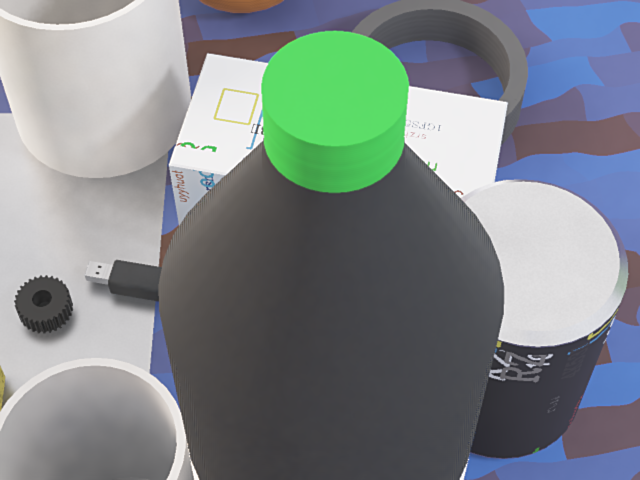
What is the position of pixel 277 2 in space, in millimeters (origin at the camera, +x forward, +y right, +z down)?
(665, -22, -125)

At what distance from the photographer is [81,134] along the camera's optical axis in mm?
596

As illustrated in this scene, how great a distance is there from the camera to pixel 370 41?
0.262 metres

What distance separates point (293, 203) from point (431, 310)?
0.045 m

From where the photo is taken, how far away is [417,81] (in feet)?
2.164

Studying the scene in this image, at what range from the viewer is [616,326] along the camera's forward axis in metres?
0.580

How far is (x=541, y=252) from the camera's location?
0.472 m

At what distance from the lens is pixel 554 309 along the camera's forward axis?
0.459 m

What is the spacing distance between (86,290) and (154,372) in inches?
2.16

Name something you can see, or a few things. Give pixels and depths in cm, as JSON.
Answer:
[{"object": "plug", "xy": [126, 278], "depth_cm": 58.0}, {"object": "can", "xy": [545, 310], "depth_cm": 45.8}]

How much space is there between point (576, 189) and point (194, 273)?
0.359 m

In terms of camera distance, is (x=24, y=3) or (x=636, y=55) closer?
(x=24, y=3)

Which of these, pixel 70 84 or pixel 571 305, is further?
pixel 70 84

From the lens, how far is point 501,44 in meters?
0.643

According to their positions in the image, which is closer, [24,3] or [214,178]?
[214,178]

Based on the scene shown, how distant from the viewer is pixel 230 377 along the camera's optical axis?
0.974 feet

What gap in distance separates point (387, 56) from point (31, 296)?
1.161 feet

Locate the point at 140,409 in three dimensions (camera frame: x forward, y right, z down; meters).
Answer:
(0.473, -0.067, 0.063)
